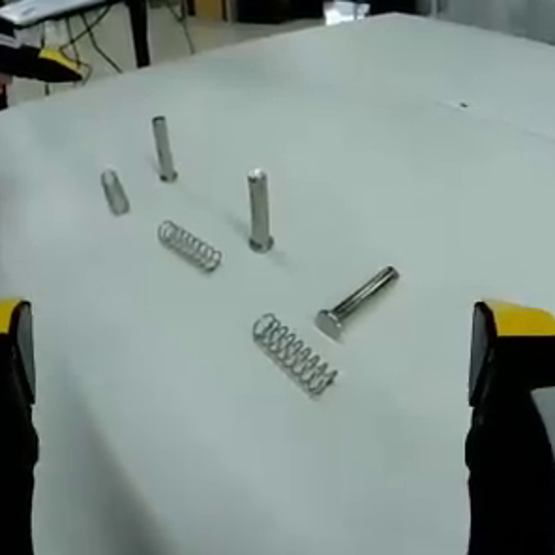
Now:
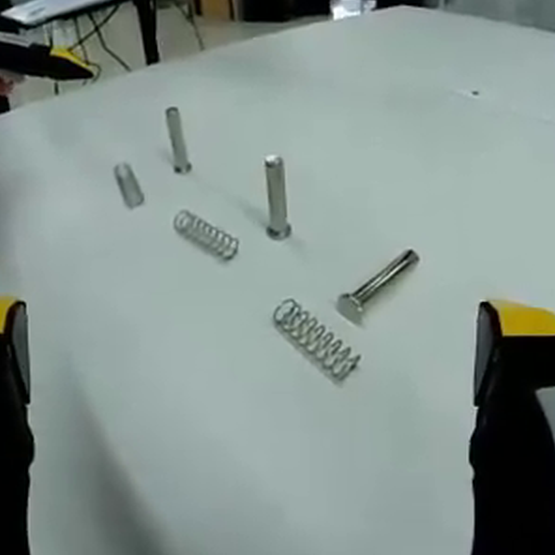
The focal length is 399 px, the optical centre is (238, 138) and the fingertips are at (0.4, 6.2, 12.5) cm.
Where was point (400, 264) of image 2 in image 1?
[381, 280]
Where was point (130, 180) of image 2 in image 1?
[116, 188]
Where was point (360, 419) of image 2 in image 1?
[341, 432]
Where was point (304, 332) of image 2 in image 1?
[283, 347]
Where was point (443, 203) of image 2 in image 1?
[427, 216]
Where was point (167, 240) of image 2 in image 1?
[152, 250]
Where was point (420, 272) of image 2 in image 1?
[401, 288]
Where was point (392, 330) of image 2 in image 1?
[371, 346]
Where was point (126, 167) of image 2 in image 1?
[112, 174]
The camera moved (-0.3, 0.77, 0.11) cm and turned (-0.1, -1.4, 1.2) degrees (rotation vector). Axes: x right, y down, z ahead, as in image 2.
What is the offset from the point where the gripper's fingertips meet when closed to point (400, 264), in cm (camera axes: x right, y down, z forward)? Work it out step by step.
Same point in image 1: (381, 280)
Lens distortion: too large to triangulate
Depth by eye ≈ 21.2 cm
Right of the camera ≈ 9.5 cm
Down from the camera ≈ 7.4 cm
Offset = (right, down, depth) − fingertips = (9.5, 7.4, 21.2) − (0.4, 6.2, 12.5) = (9.1, 1.2, 8.7) cm
Between the fingers? no
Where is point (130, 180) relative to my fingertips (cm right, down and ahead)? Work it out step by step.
Same point in image 1: (116, 188)
Lens distortion: small
Without the rotation = (116, 188) rotated by (0.1, 1.4, -1.2) degrees = (128, 189)
Disparity in y = 189 − 180 = 9 px, too small to triangulate
Depth by eye ≈ 33.2 cm
Right of the camera ≈ -9.3 cm
Down from the camera ≈ 3.7 cm
Offset = (right, down, depth) − fingertips = (-9.3, 3.7, 33.2) − (0.4, 6.2, 12.5) = (-9.7, -2.5, 20.7) cm
Between the fingers? no
